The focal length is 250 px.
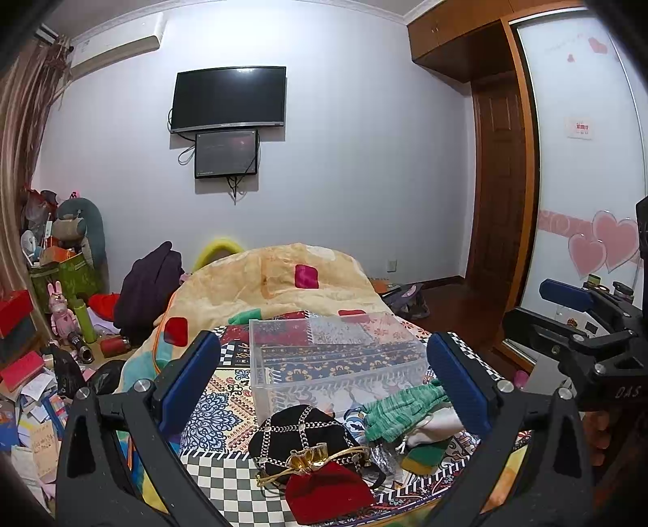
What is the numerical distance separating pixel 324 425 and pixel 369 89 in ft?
6.392

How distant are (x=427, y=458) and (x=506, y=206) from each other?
209.9cm

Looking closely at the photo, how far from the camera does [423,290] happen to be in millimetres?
2139

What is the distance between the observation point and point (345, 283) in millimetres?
892

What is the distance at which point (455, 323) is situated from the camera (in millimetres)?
1581

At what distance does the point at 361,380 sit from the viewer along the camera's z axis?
28.5 cm

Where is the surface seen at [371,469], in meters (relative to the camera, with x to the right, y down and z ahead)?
(0.048, 0.213, 0.186)

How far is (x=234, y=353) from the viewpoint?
423mm

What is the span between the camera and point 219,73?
111.2 cm

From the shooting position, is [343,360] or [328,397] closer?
[328,397]

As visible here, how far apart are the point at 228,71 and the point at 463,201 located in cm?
220.5

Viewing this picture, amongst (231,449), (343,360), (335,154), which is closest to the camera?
(231,449)

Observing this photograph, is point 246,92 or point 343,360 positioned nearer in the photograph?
point 343,360

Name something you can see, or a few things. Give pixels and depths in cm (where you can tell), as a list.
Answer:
- green-and-yellow sponge [423,456]: 19.2 cm
- green knitted cloth [400,410]: 22.9 cm
- black chain-patterned pouch [300,437]
- clear plastic box [335,356]
- red pouch [327,492]
- folded beige quilt [284,276]: 82.2 cm

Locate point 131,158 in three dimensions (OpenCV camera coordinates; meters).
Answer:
(-1.257, -0.671, 1.152)

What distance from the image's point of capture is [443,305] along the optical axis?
73.36 inches

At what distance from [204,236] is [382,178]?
1312 millimetres

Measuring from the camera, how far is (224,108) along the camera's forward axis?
1.205 meters
